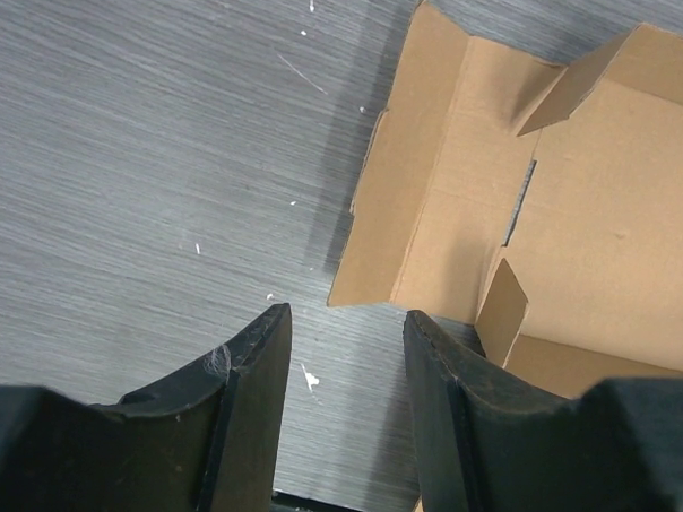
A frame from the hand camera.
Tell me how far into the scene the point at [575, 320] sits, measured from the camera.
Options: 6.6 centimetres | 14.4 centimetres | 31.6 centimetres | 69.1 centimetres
31.6 centimetres
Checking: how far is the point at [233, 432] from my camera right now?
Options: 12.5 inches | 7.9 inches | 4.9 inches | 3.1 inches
3.1 inches
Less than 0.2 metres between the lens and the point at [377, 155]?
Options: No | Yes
No
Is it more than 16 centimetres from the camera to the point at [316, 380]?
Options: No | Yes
Yes
